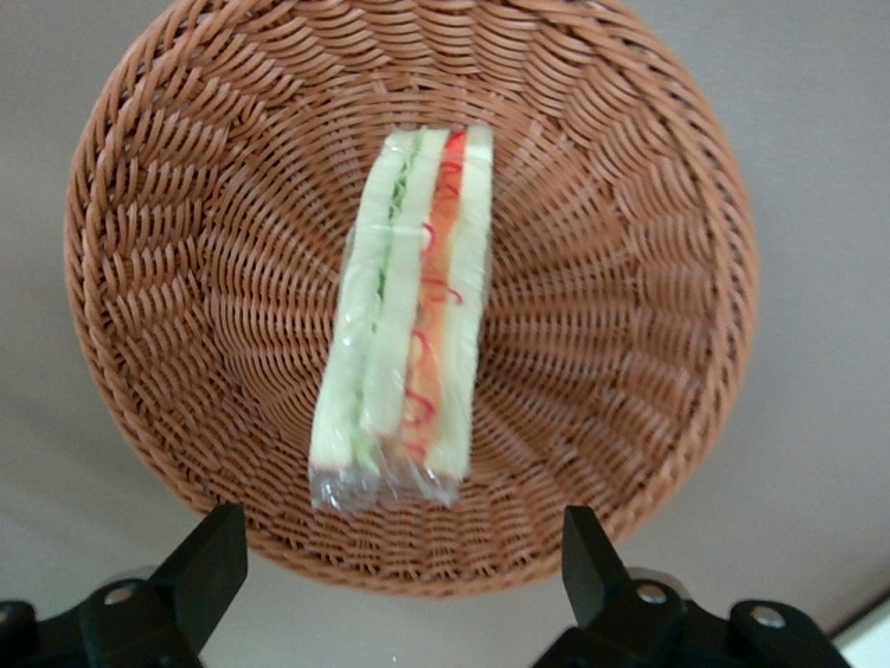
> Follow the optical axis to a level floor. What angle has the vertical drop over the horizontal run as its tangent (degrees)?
68°.
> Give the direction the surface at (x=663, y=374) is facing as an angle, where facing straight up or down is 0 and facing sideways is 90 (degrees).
61°.
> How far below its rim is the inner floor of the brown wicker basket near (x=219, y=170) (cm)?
4 centimetres.
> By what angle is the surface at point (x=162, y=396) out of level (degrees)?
62°.
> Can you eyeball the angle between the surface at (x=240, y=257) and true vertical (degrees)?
81°.
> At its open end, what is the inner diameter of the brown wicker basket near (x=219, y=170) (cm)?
28 centimetres.
